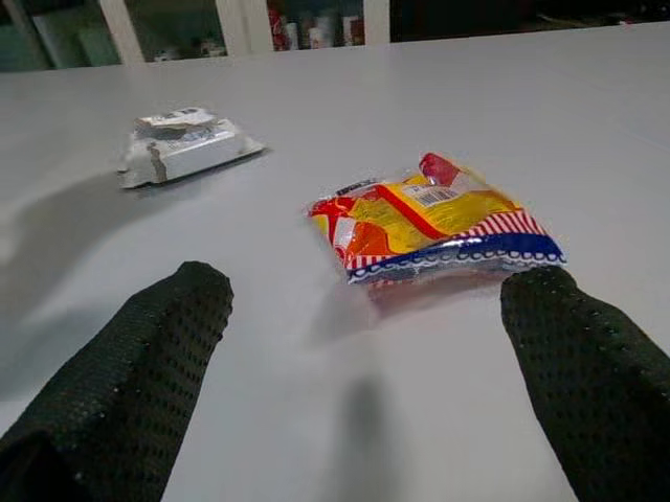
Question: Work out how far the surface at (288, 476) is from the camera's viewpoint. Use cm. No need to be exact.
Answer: 15 centimetres

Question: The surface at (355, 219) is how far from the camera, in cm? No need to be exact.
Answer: 26 centimetres

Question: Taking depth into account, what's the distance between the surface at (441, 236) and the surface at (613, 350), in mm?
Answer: 163 millimetres

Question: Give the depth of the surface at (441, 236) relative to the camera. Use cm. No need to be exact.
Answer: 23 centimetres

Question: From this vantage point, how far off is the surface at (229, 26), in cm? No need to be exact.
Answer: 102 centimetres

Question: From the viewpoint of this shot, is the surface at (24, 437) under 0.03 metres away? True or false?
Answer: False

